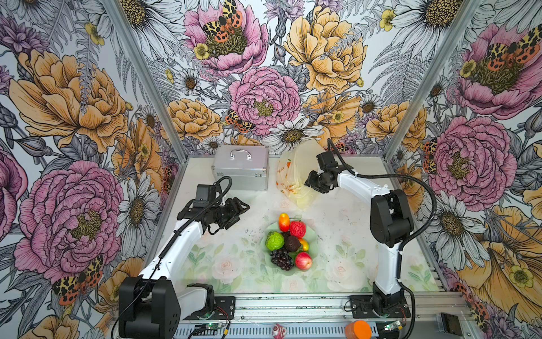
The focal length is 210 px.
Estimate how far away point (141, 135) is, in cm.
90.3
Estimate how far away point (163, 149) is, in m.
1.085
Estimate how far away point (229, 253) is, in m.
0.885
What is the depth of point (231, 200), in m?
0.757
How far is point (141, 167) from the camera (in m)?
0.902
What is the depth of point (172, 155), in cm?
117.6
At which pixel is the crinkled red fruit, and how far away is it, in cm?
(297, 228), 85.1 cm
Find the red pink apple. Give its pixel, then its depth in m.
(303, 259), 0.765 m
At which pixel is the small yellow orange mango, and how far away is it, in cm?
(305, 245), 84.4 cm
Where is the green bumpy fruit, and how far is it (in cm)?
(274, 240), 80.7 cm
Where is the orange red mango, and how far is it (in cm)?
(284, 218), 87.0 cm
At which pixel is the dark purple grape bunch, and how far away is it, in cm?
(281, 258), 79.8 cm
